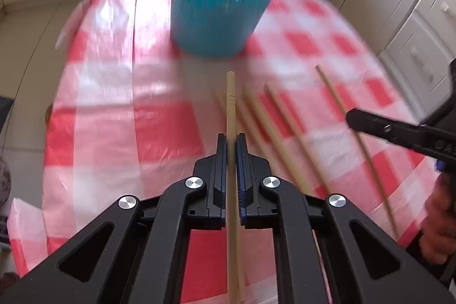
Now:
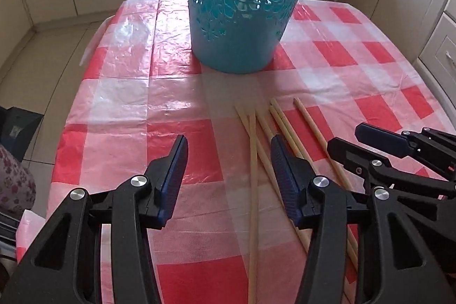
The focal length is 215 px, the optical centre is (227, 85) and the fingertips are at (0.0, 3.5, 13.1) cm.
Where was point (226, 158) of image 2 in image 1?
[206, 137]
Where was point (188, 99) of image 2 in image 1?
[170, 82]
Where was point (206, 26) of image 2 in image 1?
[189, 16]
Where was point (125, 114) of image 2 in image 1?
[112, 97]
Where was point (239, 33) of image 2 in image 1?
[219, 23]
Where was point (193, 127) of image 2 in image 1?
[176, 108]
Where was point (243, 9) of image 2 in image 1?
[225, 2]
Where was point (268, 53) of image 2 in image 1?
[243, 40]
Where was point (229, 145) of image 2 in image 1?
[209, 125]
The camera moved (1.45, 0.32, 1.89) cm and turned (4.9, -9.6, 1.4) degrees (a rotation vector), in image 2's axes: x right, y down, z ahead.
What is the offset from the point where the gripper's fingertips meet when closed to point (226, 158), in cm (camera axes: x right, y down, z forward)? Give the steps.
Match in image 1: (206, 137)
Lens distortion: small
Corrected for the turn = (206, 137) rotated by (-4.9, 9.6, -1.4) degrees = (244, 157)
Disparity in x = 244 - 226 = 18 px
Pixels from centre = 244 - 227 = 17 px
Depth = (focal length * move right - pixels from centre * move ahead) / disparity = (215 * 1.45 - 17 * 1.89) / 18 = (311.75 - 32.13) / 18 = 279.62 / 18 = 15.5 cm
Right of the camera: about -0.1 cm
Down from the camera: about 5.5 cm
From the fingertips = (right, down, depth) - fingertips = (-0.1, 5.5, 15.5) - (0.0, 3.5, 13.1) = (-0.1, 2.0, 2.4) cm
Would closing now pinch that exact spot? no
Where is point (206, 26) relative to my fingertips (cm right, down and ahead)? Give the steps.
Match in image 1: (189, 16)
Lens distortion: too large to triangulate
Depth: about 19.4 cm
Right of the camera: about -1.9 cm
Down from the camera: about -5.5 cm
From the fingertips = (right, down, depth) - fingertips = (-1.9, -5.5, 19.4) - (0.0, 3.5, 13.1) = (-1.9, -9.0, 6.3) cm
Would closing now pinch that exact spot? no
